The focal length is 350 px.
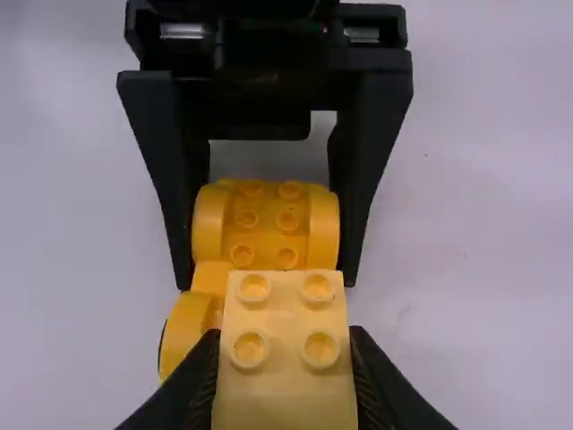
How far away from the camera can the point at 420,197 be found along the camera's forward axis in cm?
18.4

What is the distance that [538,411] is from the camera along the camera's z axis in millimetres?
129

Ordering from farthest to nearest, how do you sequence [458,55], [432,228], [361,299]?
1. [458,55]
2. [432,228]
3. [361,299]

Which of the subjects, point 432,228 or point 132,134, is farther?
point 132,134

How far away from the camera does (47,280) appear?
0.147 m

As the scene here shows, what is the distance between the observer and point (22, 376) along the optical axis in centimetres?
12.6

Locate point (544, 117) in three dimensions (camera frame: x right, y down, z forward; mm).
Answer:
(169, -67, 229)

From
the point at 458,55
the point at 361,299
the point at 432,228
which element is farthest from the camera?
the point at 458,55

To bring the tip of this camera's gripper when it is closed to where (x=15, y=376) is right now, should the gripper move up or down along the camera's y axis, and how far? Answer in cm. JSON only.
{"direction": "down", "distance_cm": 2.2}

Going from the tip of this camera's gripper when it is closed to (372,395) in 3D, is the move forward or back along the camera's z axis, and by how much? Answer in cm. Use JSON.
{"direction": "back", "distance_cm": 2.7}

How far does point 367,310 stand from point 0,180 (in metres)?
0.190

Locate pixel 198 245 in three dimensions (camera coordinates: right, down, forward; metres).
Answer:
(-0.033, 0.009, 0.128)

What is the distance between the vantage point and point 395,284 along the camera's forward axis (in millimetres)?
155

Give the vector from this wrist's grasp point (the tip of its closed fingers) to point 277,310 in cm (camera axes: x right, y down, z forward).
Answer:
(-0.3, -1.1, -0.4)

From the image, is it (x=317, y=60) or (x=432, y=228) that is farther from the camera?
(x=432, y=228)

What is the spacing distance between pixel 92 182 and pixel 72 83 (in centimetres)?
8.8

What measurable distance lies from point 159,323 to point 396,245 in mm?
110

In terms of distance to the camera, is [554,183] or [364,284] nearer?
[364,284]

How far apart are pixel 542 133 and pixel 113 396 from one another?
270 millimetres

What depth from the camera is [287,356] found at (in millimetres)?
83

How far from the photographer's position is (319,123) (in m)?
0.212

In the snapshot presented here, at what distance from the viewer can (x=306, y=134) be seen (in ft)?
0.565

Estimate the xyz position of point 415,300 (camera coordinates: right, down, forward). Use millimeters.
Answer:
(56, 35, 152)

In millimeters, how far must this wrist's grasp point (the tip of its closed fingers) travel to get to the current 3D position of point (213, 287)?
41

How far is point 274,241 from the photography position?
13.6 centimetres

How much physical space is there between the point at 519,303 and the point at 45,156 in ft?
0.803

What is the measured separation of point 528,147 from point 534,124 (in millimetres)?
25
